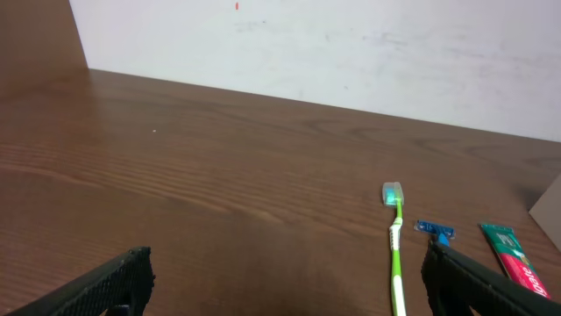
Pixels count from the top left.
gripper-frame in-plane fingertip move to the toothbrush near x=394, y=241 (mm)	right 119 / down 138
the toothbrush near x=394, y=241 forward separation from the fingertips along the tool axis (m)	0.159
